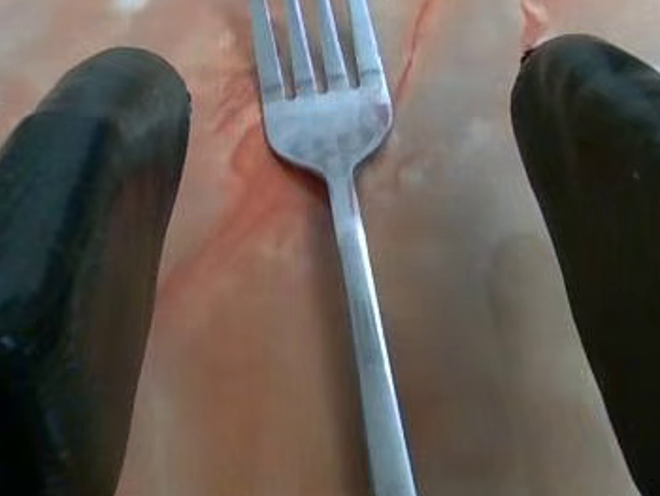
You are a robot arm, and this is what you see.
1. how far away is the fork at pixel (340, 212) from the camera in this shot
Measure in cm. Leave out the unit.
12.7
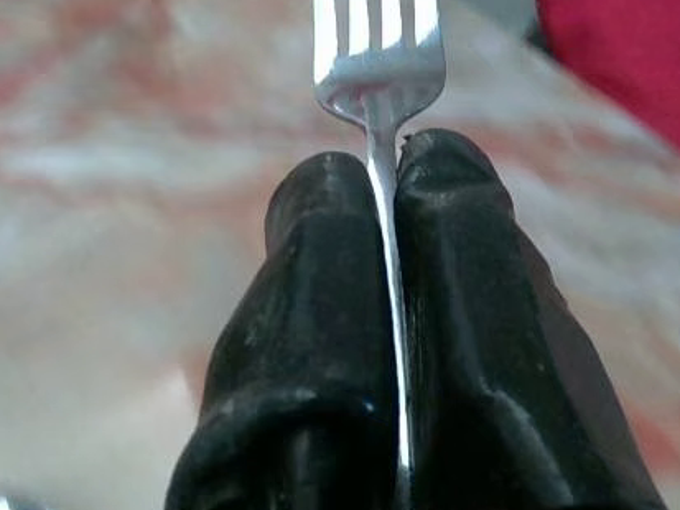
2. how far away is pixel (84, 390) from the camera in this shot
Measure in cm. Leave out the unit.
17.1
